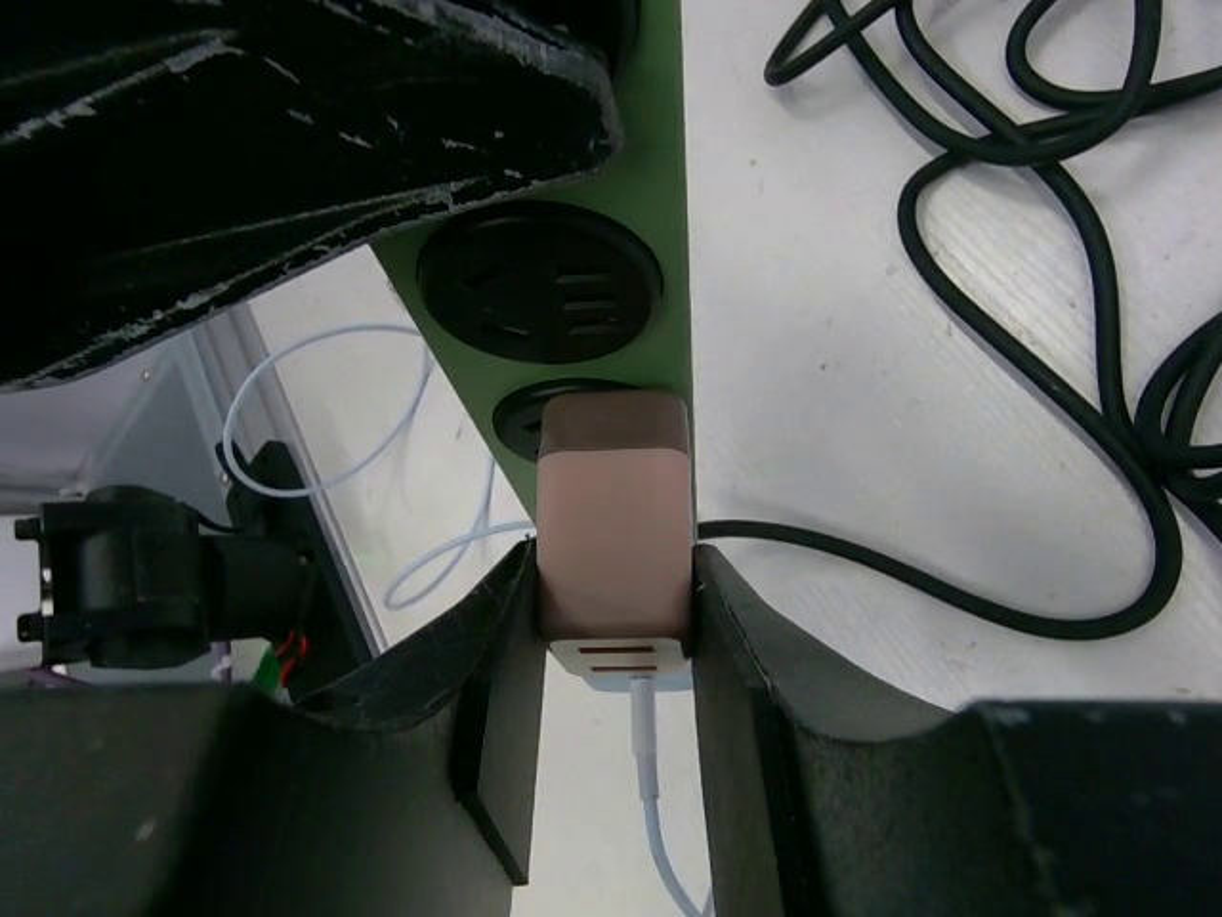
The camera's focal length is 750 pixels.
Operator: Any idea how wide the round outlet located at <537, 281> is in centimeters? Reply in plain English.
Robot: Looks like 3 cm.
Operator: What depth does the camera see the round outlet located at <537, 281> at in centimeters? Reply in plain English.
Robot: About 11 cm.
